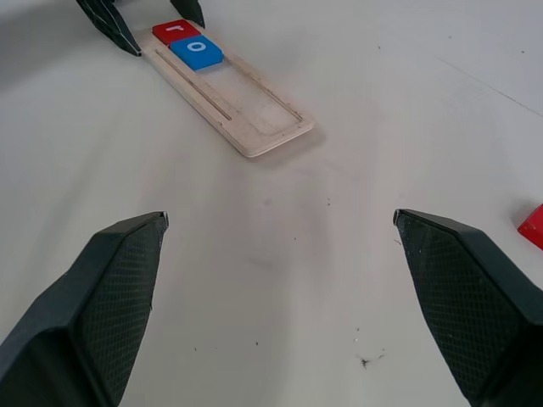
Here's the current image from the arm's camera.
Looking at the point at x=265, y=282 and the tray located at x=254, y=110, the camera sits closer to the point at x=265, y=282.
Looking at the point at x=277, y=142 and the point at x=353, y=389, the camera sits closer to the point at x=353, y=389.
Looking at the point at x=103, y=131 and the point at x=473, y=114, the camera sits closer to the point at x=103, y=131.
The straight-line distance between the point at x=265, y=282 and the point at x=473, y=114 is 222 mm.
